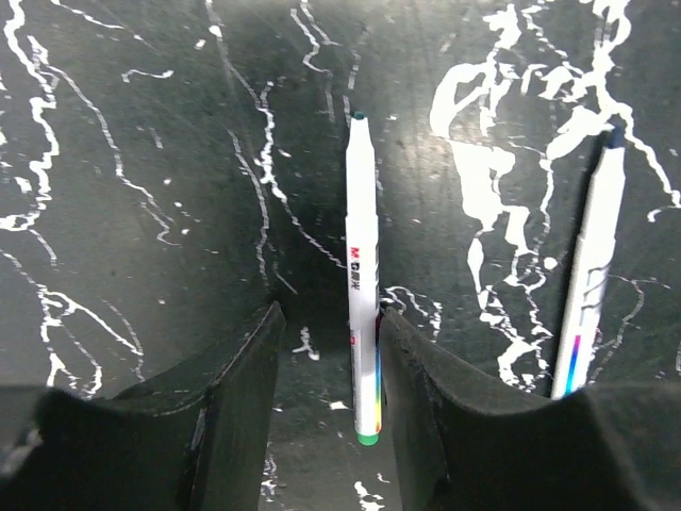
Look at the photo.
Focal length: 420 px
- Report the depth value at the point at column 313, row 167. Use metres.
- 0.125 m
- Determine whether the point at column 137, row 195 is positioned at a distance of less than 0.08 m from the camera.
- no
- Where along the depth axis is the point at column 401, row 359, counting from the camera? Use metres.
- 0.102 m
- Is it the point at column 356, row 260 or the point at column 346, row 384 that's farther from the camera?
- the point at column 346, row 384
